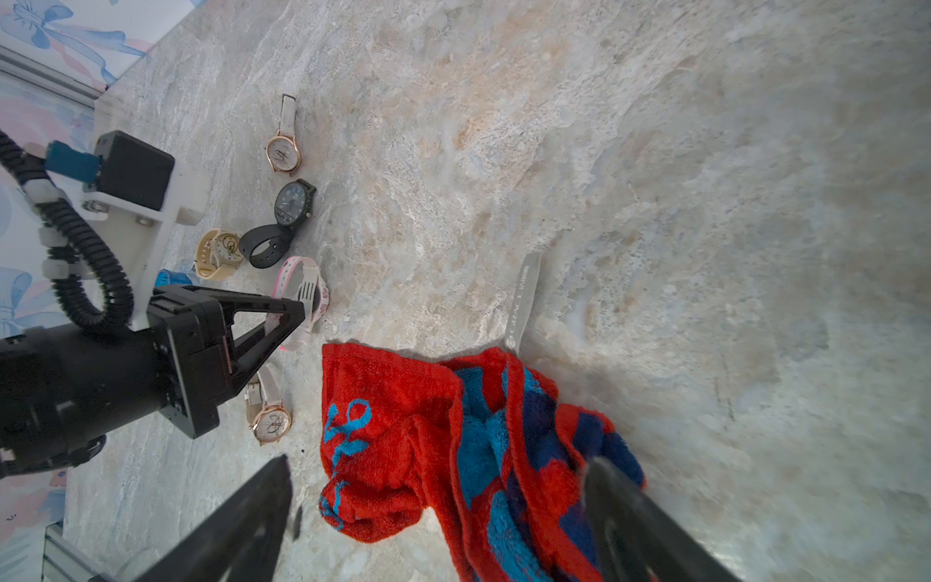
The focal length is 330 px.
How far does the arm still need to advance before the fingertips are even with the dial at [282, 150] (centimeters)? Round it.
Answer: 26 centimeters
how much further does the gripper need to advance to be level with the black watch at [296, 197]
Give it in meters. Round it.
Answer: 0.24 meters
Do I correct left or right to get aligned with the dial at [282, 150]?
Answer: left
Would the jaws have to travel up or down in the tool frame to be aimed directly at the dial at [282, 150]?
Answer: up
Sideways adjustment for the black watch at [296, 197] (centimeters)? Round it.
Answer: left: 14 centimeters
